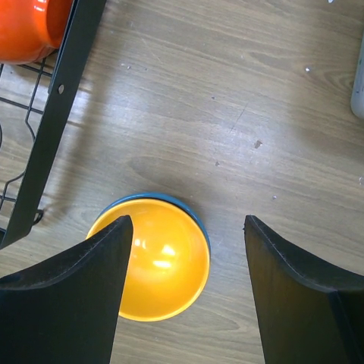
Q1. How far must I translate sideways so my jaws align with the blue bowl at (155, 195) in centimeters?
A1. Left: 3.3 cm.

